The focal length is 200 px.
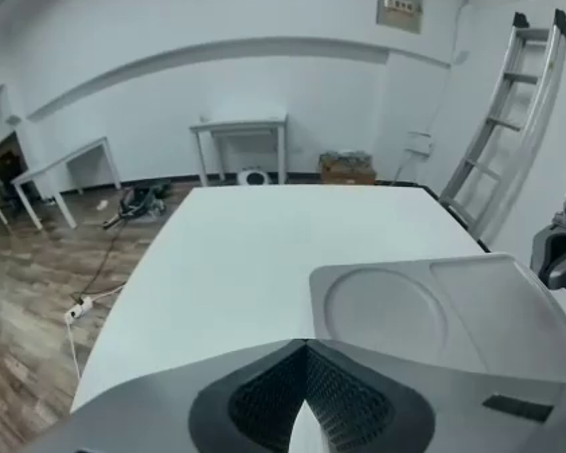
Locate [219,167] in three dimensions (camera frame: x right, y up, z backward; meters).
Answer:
(-0.726, 0.679, -2.280)

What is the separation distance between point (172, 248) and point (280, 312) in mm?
207

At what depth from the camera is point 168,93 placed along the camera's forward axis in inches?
71.63

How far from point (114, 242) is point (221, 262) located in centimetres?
187.8

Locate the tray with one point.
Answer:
(461, 301)

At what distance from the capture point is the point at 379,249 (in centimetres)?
29.6

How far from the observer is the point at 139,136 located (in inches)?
81.51

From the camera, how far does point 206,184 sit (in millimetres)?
1876

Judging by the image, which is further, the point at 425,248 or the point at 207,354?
the point at 425,248

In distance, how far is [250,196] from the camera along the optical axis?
1.432ft

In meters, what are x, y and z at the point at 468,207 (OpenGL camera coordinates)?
(1.727, 0.206, -1.474)

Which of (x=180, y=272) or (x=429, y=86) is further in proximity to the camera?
(x=429, y=86)

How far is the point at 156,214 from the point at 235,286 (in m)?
1.998

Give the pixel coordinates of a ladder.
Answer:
(514, 101)

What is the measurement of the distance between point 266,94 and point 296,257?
6.797ft

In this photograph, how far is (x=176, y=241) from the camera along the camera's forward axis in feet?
1.064

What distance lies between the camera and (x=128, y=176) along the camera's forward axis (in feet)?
7.792

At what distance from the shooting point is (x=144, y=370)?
0.157 meters

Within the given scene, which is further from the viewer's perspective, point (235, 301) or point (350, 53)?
point (350, 53)
